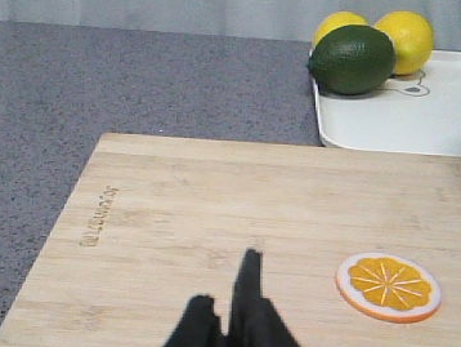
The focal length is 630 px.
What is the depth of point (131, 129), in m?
0.555
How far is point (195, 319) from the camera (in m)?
0.111
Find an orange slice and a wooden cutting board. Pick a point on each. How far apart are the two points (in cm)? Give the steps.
Orange slice: at (385, 285), depth: about 35.7 cm
Wooden cutting board: at (162, 214), depth: about 41.3 cm
Offset in the image plane: about 13.8 cm
Depth offset = 41.3 - 35.7 = 5.6 cm
Total distance = sqrt(offset in the image plane^2 + depth offset^2) = sqrt(13.8^2 + 5.6^2) = 14.9 cm
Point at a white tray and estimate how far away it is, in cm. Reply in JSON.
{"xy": [439, 111], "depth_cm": 61.6}
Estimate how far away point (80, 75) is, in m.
0.657
